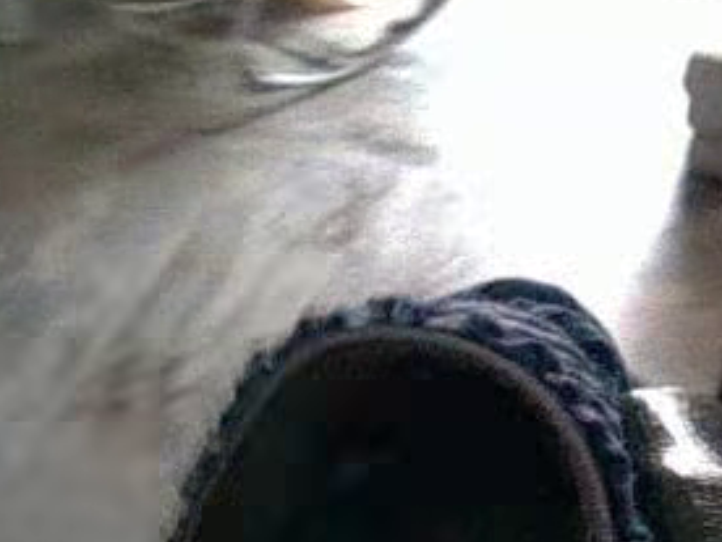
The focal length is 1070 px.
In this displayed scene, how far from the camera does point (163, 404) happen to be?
3.664 ft

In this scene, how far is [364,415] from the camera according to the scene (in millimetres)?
71

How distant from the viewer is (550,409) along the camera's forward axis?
66mm

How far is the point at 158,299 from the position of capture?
127.4 centimetres

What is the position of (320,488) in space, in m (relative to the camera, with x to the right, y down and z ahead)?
(-0.003, 0.015, 0.073)

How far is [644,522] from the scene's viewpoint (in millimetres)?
65

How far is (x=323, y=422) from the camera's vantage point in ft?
0.237

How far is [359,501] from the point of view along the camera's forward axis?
0.071 meters

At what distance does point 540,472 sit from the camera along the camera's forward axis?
0.216 ft

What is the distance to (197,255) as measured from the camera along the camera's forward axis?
1356 millimetres
